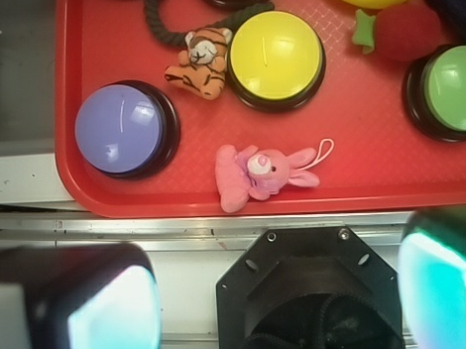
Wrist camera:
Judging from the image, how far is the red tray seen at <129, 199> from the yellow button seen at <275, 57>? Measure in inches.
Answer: Best guess: 6.9 inches.
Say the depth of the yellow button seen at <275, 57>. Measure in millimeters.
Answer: 260 millimeters, roughly.
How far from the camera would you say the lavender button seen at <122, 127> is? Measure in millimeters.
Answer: Estimated at 258 millimeters.
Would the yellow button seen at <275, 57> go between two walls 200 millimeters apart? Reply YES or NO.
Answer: YES
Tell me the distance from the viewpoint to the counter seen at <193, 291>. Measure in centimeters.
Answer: Somewhere near 28.2 centimeters.
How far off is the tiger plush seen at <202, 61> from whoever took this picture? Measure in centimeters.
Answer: Approximately 26.3 centimeters.
